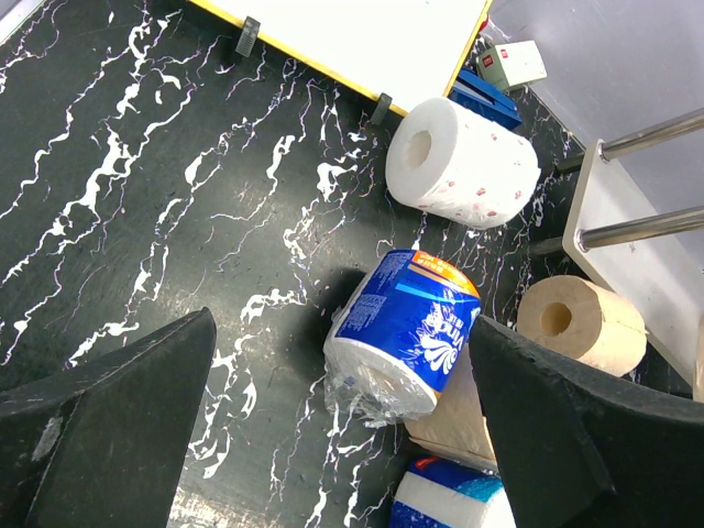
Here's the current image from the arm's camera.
With y measured downward from the top of the image, whose center has the lower y number, the white roll @ (458, 167) or the tan roll @ (570, 316)?
The white roll.
If your eyes travel down the frame, which of the white roll @ (458, 167) or the tan roll @ (570, 316) is the final one they meet?
The tan roll.
If x-coordinates increased from the right edge toward the left edge, would the tan roll @ (570, 316) have a lower x-coordinate than the white roll @ (458, 167)?
Yes.
For someone standing behind the camera and facing the same way, is the tan roll @ (570, 316) to their right or left of the white roll @ (458, 167)?
Right.
